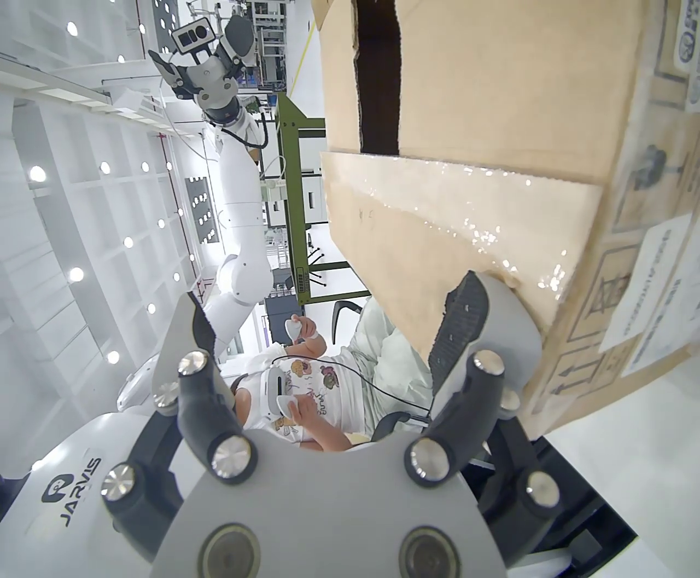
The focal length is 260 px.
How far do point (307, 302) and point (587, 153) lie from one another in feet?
3.241

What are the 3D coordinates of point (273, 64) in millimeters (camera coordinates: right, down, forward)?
(-1361, -4339, 5057)

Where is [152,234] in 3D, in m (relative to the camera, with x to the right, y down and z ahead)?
(-4.212, -0.984, 5.718)

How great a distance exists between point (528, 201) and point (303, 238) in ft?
2.820

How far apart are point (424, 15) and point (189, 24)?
49.1cm

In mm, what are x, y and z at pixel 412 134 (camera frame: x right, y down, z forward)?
(38, -76, 134)

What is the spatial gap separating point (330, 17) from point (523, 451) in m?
0.321

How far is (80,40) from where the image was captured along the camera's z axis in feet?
11.653

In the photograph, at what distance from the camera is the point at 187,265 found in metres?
6.873

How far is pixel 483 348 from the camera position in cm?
7.6

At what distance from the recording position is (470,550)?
1.70 inches

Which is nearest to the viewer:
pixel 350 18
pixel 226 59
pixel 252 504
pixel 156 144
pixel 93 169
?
pixel 252 504

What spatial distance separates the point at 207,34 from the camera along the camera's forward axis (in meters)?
0.395

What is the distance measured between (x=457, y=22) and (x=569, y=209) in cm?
8.5

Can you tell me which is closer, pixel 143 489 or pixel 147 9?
pixel 143 489

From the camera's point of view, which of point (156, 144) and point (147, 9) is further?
point (156, 144)

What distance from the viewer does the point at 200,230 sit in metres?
6.762

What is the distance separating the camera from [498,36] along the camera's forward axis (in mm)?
77

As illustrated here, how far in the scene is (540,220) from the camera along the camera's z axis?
3.00 inches

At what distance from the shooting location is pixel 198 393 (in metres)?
0.070

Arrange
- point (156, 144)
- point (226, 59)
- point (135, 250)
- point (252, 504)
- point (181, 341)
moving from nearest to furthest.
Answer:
point (252, 504), point (181, 341), point (226, 59), point (135, 250), point (156, 144)

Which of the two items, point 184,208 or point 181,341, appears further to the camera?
point 184,208
